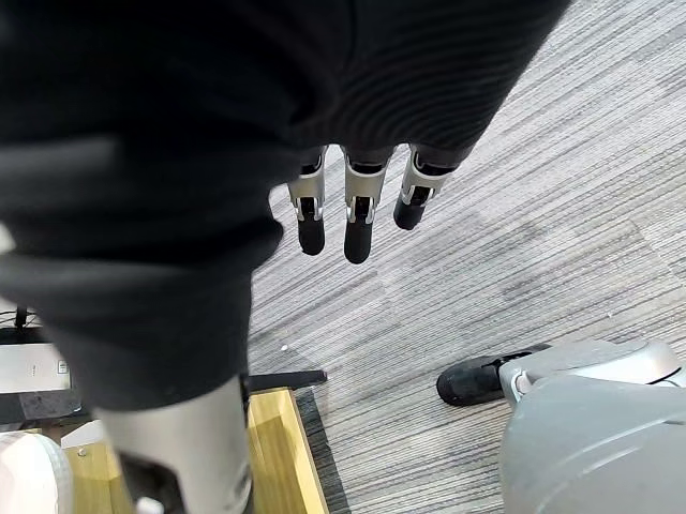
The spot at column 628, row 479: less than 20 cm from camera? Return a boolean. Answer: True
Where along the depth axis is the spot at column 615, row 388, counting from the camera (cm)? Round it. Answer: 20 cm
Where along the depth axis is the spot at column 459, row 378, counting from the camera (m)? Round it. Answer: 0.50 m
